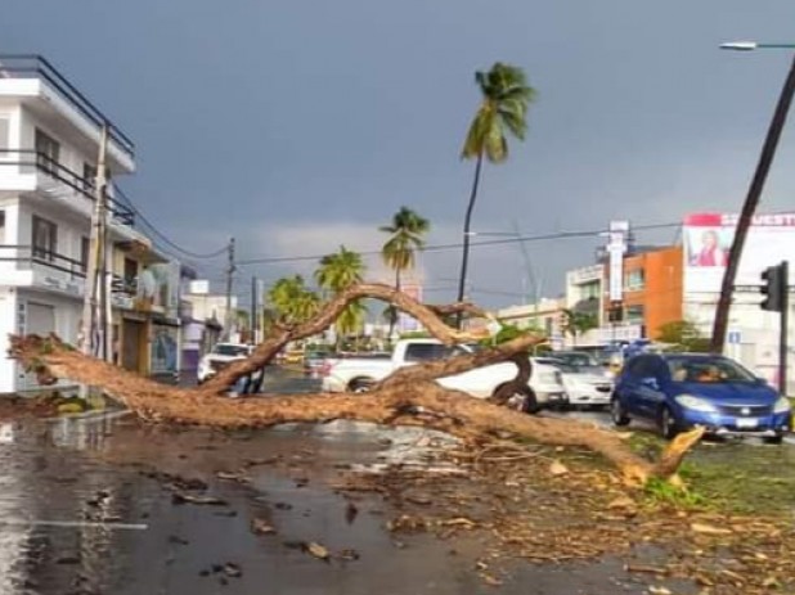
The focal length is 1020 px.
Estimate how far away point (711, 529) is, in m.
9.180
